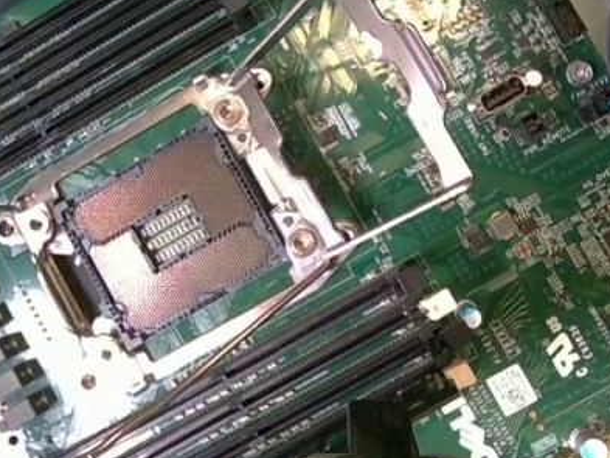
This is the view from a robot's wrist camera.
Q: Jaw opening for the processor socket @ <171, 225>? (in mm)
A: Just about 60mm.
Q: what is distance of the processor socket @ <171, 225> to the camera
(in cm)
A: Estimated at 19.4cm.
